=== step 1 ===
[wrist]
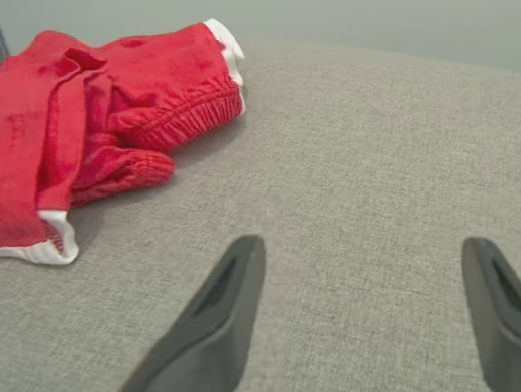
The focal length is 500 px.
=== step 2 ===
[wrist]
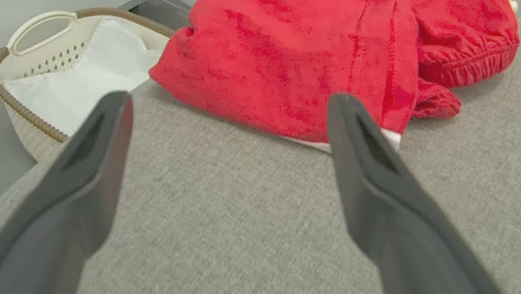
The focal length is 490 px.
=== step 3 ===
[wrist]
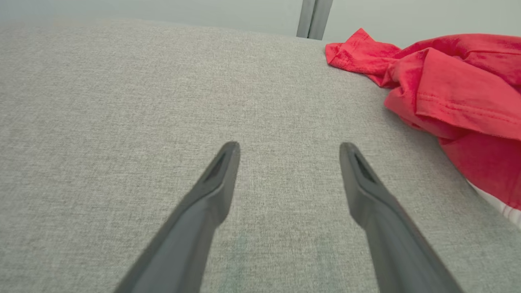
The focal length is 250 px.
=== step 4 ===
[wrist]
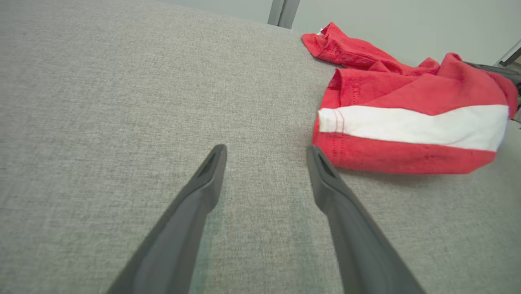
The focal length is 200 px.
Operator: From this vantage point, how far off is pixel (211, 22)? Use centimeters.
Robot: 25.8
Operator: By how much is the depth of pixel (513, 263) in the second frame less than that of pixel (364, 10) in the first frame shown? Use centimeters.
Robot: 44.6
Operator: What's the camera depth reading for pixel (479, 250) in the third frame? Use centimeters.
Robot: 15.4
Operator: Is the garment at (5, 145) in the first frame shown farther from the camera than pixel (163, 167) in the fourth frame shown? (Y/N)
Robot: Y
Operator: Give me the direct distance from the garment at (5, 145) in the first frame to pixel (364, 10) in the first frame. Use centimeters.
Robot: 55.8
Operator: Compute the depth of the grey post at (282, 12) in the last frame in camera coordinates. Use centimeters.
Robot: 57.8
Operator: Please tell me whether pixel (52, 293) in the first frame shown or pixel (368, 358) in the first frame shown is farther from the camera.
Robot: pixel (52, 293) in the first frame shown
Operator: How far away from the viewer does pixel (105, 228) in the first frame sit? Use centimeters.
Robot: 25.2
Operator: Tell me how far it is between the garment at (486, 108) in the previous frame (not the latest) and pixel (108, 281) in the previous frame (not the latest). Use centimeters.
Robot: 25.6
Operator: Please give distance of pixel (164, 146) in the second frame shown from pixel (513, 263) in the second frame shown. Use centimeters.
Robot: 17.5
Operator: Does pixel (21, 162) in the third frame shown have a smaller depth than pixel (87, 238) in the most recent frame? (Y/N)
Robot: N
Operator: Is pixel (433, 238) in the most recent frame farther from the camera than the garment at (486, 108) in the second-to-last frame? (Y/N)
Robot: N
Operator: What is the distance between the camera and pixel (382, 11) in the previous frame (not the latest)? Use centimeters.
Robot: 61.1
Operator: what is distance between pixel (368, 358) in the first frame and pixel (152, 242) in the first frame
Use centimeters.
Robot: 11.6
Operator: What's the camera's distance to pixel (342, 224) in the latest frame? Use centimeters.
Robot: 6.5
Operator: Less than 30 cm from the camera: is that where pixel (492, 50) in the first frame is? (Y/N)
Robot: N
